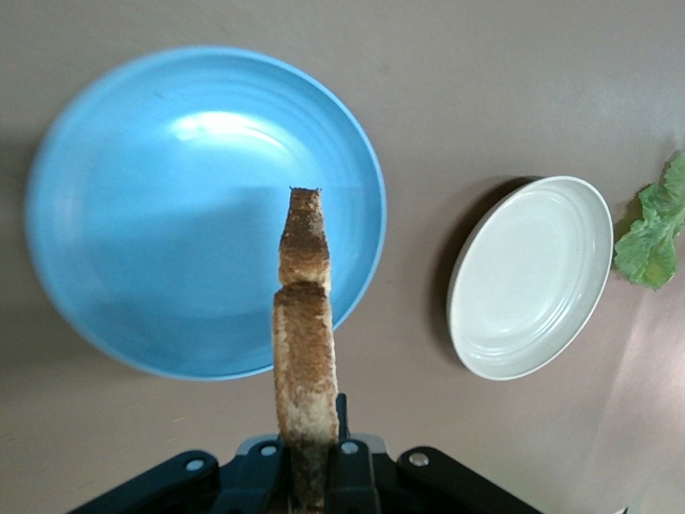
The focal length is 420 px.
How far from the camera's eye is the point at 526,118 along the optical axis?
1.155ft

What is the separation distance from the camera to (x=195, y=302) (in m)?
0.265

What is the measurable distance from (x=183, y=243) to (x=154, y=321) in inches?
2.01

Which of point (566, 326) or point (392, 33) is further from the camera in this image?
point (566, 326)

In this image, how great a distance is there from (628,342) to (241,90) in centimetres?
58.0

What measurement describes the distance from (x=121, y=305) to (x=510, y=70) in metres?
0.329

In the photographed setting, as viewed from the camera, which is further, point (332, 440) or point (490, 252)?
point (490, 252)

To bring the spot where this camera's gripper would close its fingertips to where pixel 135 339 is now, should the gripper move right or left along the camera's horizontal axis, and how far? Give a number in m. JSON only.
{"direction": "left", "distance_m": 0.115}

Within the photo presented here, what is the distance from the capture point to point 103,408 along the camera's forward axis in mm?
272

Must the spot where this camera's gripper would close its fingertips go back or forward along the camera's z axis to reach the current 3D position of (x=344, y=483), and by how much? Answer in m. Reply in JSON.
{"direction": "back", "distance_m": 0.068}

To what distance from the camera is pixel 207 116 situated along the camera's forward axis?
239 millimetres

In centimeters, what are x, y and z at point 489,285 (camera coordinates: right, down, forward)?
(13.6, 2.2, 39.1)

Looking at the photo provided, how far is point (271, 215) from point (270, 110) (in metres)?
0.066

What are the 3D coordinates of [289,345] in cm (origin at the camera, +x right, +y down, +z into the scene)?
(-1.7, 2.5, 12.3)

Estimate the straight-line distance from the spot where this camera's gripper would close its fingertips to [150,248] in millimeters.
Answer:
149

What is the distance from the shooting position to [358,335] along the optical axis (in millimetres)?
347

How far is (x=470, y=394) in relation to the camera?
43.9cm

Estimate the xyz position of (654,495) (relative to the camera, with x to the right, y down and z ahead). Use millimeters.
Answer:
(586, 444, 784)

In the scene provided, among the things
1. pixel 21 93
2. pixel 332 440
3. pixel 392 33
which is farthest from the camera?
pixel 392 33

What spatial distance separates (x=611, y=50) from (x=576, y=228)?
0.162m

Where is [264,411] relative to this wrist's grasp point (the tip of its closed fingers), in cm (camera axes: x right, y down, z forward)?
(-5.4, 5.7, 16.5)

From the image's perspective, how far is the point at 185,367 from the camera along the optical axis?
0.860 feet

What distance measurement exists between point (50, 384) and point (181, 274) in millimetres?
105

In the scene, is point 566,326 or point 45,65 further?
point 566,326

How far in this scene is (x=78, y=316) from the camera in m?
0.226

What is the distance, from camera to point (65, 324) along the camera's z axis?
0.245m

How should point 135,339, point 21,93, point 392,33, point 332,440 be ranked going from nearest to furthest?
point 332,440, point 21,93, point 135,339, point 392,33
